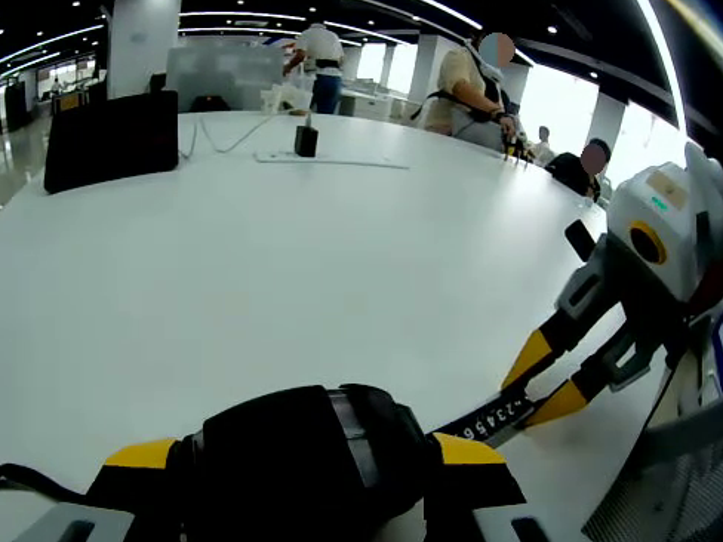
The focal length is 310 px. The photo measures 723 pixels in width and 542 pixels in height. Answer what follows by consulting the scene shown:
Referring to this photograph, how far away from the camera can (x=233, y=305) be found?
8.53 inches

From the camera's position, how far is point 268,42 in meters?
4.91

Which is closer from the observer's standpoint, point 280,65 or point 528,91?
point 280,65

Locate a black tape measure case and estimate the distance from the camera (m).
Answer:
(297, 479), 0.060 m

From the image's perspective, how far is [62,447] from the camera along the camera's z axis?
0.09 metres

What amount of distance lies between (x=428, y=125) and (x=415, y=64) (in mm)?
5323

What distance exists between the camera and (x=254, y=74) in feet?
3.18

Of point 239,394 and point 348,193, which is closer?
point 239,394

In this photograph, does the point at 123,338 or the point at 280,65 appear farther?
the point at 280,65

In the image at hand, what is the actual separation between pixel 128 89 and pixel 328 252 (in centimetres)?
525.6

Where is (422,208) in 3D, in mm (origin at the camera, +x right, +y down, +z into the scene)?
(94, -95, 462)

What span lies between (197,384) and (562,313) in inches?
9.45

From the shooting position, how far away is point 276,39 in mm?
4969

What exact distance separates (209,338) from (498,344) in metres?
0.23

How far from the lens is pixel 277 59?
3.220 feet

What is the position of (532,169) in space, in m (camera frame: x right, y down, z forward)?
(0.926, -0.545, 1.435)

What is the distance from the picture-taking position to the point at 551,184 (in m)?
1.24

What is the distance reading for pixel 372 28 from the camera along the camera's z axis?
5365mm
